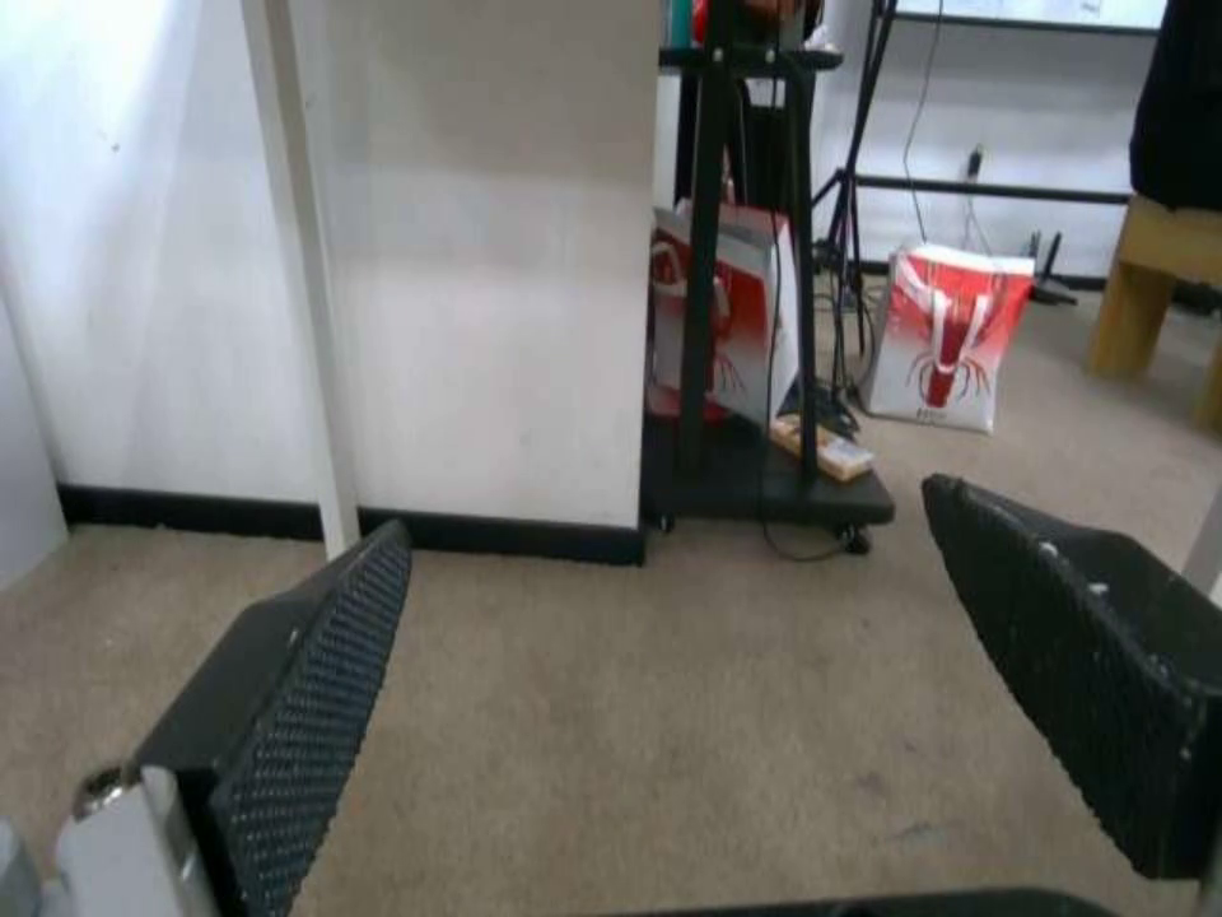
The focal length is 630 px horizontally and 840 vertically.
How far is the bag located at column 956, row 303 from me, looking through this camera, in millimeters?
About 1434 mm

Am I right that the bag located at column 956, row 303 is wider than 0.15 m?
Yep

